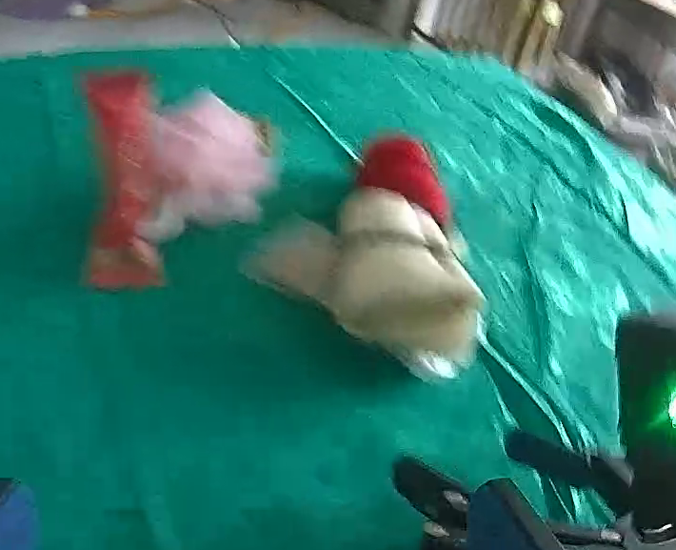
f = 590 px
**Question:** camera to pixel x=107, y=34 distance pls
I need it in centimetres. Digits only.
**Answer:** 193.9

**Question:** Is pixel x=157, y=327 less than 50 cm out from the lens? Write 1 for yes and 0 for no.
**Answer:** 1

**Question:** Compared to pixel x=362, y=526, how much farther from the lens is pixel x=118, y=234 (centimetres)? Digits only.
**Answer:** 6.9

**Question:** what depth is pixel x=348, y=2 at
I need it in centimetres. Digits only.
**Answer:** 253.4

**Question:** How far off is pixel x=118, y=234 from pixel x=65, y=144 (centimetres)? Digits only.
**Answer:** 16.6

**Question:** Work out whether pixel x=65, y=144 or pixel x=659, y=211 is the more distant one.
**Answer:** pixel x=659, y=211

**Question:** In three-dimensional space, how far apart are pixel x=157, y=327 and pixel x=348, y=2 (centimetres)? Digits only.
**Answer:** 257.7

